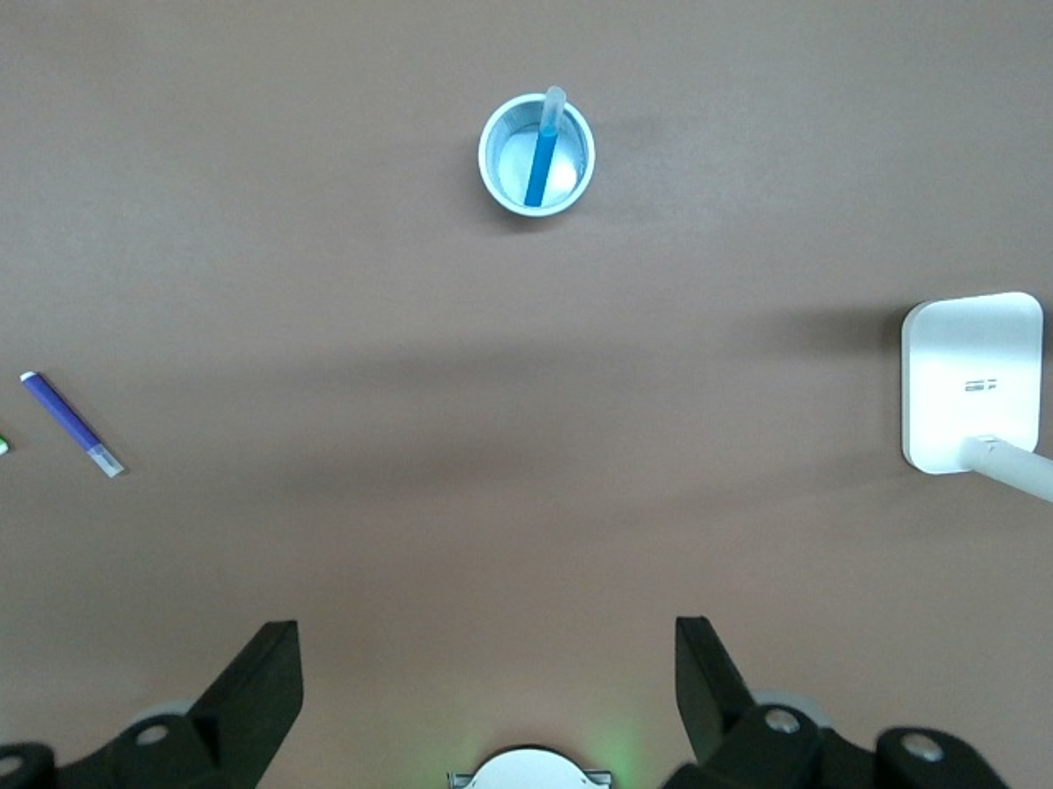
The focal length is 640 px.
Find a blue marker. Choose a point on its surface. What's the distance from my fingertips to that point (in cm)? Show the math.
Where the fingertips would meet: pixel (488, 628), depth: about 16.4 cm
Blue marker: pixel (35, 382), depth: about 63.7 cm
Forward = object depth - fingertip depth = 63.7 - 16.4 = 47.3 cm
Right of the fingertips: about -48.9 cm
Down from the fingertips: about -7.5 cm
Total distance = sqrt(forward^2 + right^2 + down^2) = sqrt(47.3^2 + (-48.9)^2 + (-7.5)^2) = 68.4 cm
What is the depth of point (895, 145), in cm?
56.6
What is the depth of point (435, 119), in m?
0.576
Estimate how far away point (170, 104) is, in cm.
58.2
